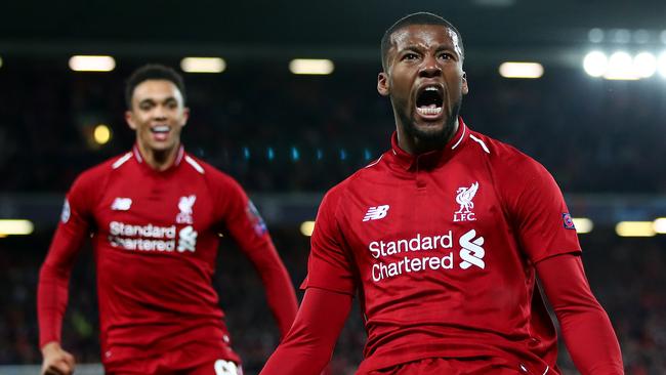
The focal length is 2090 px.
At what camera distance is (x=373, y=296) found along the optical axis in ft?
19.0

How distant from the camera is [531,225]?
5387 millimetres

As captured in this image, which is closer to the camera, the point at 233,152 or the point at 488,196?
the point at 488,196

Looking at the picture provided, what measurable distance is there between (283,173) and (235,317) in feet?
8.90

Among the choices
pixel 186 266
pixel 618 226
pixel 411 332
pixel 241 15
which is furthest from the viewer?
pixel 618 226

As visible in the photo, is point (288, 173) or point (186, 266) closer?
point (186, 266)

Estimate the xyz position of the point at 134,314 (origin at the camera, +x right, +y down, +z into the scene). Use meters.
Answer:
(-0.87, 0.56, 9.20)

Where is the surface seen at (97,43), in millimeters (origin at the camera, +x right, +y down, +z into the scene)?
(-3915, -2397, 34875)

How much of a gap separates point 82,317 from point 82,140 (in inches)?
150

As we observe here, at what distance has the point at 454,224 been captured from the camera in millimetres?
5621

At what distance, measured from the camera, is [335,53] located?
36.6 m

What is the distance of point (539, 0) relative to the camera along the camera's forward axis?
31859 millimetres

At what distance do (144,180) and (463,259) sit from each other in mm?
4605

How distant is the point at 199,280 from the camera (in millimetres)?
9398

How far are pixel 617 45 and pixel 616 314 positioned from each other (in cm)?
485

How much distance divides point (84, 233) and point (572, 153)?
28.1 m

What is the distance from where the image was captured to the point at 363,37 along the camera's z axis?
35.7 metres

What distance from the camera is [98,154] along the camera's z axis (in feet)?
117

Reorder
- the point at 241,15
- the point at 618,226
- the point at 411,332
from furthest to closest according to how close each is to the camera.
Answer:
the point at 618,226
the point at 241,15
the point at 411,332

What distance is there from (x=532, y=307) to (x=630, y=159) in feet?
106

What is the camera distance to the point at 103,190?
9.80 metres

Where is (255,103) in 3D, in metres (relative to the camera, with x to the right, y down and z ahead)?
(-1.40, -1.51, 37.97)
